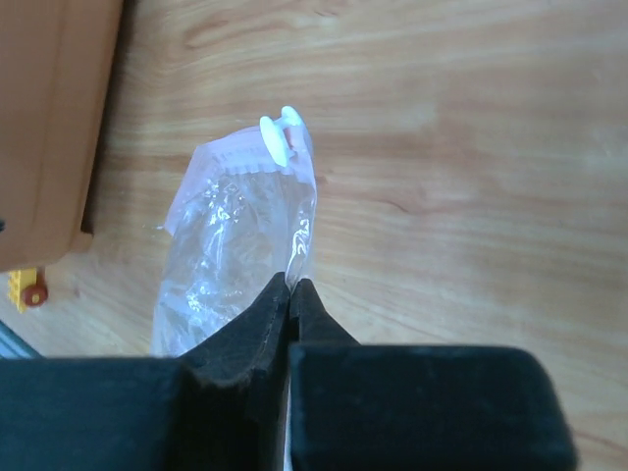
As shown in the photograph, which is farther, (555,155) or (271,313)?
(555,155)

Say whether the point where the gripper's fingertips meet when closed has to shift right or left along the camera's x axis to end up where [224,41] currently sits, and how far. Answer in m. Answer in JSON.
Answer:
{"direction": "left", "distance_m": 0.055}

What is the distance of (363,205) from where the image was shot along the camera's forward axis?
8.98 inches

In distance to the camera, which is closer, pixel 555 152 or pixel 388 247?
pixel 555 152

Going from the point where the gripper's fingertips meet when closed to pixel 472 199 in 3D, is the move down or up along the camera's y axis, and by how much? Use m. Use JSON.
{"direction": "up", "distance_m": 0.033}

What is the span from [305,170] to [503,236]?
9.1cm

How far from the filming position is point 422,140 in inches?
8.06

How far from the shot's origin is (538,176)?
0.571ft

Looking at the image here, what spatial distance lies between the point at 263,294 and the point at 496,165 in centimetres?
12.3

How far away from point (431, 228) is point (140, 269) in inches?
11.01

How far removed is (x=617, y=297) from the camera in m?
0.160

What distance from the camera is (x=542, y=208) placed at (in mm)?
174

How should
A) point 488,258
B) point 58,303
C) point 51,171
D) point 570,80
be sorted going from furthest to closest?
1. point 58,303
2. point 51,171
3. point 488,258
4. point 570,80

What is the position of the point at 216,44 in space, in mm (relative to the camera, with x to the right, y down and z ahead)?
(-69, -135, 296)

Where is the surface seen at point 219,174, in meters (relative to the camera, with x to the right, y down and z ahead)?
(-0.047, -0.031, 0.211)

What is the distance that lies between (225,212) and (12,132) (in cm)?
24.0

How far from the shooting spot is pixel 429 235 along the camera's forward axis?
0.675ft

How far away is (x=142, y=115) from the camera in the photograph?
36.3 centimetres

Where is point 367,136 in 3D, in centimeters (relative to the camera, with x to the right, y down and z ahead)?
(2.8, -5.2, 22.4)

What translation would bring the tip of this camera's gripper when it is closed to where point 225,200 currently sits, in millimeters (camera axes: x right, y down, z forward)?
(-36, -34, 57)

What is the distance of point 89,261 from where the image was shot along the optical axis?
17.72 inches

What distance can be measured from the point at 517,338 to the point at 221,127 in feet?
0.748

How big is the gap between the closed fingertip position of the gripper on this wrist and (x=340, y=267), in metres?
0.094

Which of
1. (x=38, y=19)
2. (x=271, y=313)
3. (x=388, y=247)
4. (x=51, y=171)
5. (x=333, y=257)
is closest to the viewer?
(x=271, y=313)

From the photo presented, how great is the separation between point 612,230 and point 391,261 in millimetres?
96

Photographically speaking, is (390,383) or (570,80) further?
(570,80)

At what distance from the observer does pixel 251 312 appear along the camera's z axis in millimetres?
105
